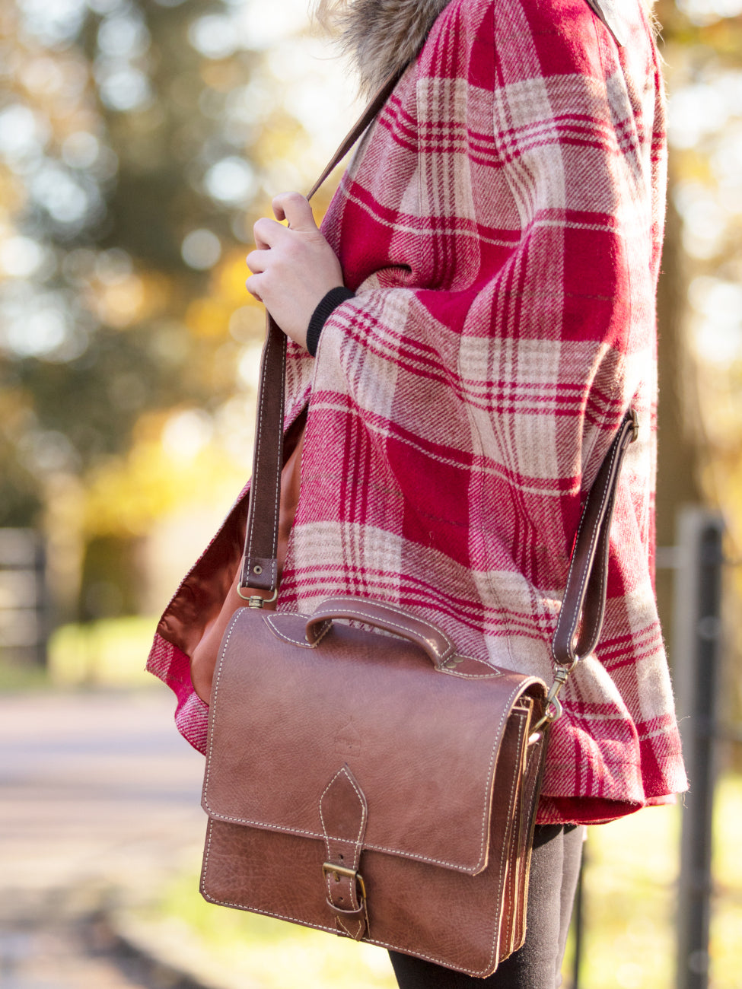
what length is the bag flap
(Unit: m) Tell me briefly.
0.26 m or so.

Taking depth into account, what's the distance between the black sleeve cuff at (325, 313) and the bag flap at (359, 730)? (Unit: m) Tell me briefly.
Around 0.39 m.

How much distance separates the camera from the black sleeve cuff at (325, 313)? (Unit: m) Tell me briefly.
Looks like 1.49 m.

Depth reading at the bag flap? (Unit: m) Tell me briefly.
The camera is 1.36 m from the bag flap.

